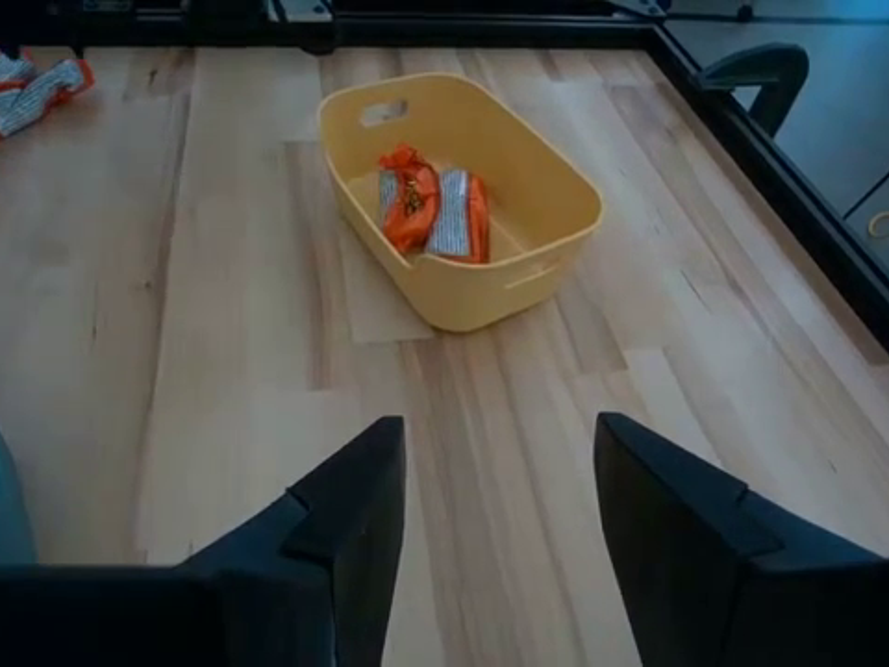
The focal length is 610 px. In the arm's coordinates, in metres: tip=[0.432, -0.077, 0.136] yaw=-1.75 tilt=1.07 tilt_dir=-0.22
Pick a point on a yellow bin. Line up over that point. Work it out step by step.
Yellow bin: at (528, 182)
Spot straight below the gripper: (426, 645)
Error right in the image ≈ 0.054 m
Error up in the image ≈ 0.231 m
Image right, in the arm's axes = (cos(yaw), sin(yaw)) = (cos(-1.75), sin(-1.75)) = (-0.178, -0.984)
Image up, in the arm's axes = (-sin(yaw), cos(yaw)) = (0.984, -0.178)
Move = error right × image right + error up × image up = 0.054 × (-0.178, -0.984) + 0.231 × (0.984, -0.178) = (0.218, -0.094) m
New position = tip + move = (0.432, -0.077) + (0.218, -0.094) = (0.650, -0.171) m
Distance to move = √(0.218² + (-0.094)²) = 0.237 m
Lined up before the move (within 0.02 m)? 0.237 ≥ 0.02, so no
